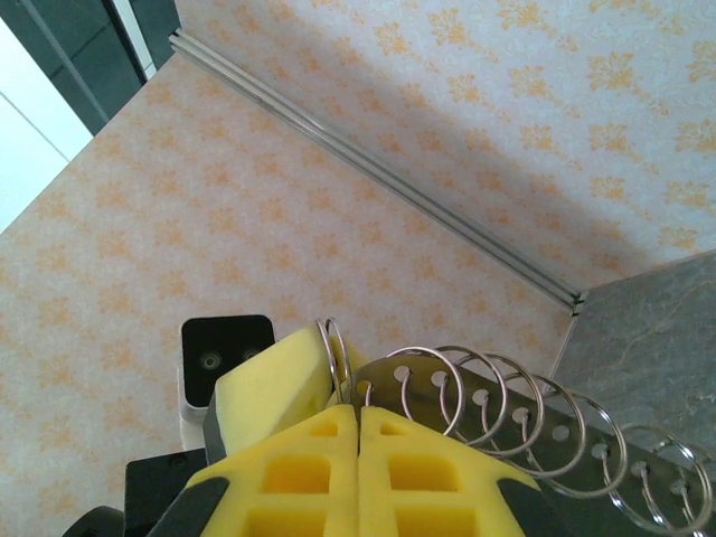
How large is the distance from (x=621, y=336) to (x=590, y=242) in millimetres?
165

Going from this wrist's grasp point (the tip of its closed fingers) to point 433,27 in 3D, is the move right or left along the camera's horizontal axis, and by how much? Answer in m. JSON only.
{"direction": "right", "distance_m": 0.089}

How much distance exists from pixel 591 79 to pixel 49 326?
863 millimetres

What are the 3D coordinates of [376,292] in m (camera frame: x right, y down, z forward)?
(0.026, 0.052, 0.830)

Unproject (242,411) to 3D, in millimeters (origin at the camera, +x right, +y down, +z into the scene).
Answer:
(-30, 37, 110)

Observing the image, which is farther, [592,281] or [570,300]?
[570,300]

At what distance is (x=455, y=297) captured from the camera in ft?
2.817

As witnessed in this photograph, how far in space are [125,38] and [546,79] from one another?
2.466m

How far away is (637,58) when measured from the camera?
1.473 ft

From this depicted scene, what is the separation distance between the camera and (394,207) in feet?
2.878

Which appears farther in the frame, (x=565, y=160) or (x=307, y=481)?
(x=565, y=160)

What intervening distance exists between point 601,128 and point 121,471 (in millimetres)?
852

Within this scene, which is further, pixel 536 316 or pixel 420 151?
pixel 536 316

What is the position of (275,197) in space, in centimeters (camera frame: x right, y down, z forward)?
(-16.6, -12.9, 83.6)

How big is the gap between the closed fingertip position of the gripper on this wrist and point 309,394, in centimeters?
1.7

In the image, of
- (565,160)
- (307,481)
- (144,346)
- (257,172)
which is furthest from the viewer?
(257,172)

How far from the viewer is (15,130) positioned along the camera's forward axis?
6.525 ft

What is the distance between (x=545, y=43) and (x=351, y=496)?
0.553m

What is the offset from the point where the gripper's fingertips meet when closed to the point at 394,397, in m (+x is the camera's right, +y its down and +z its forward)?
(0.007, -0.002, 0.014)

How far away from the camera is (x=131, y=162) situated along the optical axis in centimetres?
79.8

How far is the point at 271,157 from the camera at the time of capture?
853mm

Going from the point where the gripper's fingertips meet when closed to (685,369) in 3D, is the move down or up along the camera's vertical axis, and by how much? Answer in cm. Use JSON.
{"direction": "down", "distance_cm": 9.1}

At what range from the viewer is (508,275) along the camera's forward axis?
89.0 centimetres

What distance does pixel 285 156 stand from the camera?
33.82 inches

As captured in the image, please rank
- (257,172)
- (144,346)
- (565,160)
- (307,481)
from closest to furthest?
(307,481) → (565,160) → (144,346) → (257,172)

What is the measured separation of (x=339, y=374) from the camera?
4.19 inches

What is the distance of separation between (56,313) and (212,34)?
56.9 cm
